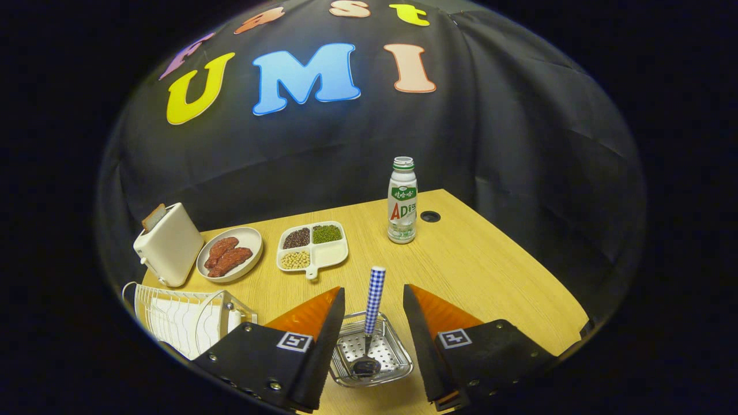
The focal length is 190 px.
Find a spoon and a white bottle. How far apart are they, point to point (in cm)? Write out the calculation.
Spoon: pixel (372, 308), depth ~ 13.0 cm
White bottle: pixel (403, 202), depth ~ 32.0 cm
Offset across the image ~ 12.0 cm
Depth offset = 32.0 - 13.0 = 19.0 cm
Total distance = sqrt(offset across the image**2 + depth offset**2) = sqrt(12.0**2 + 19.0**2) = 22.5 cm
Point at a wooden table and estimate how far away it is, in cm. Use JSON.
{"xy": [479, 271], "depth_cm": 28.4}
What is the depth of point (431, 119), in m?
0.58
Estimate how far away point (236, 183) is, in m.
0.49
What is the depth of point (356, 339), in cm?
19.6
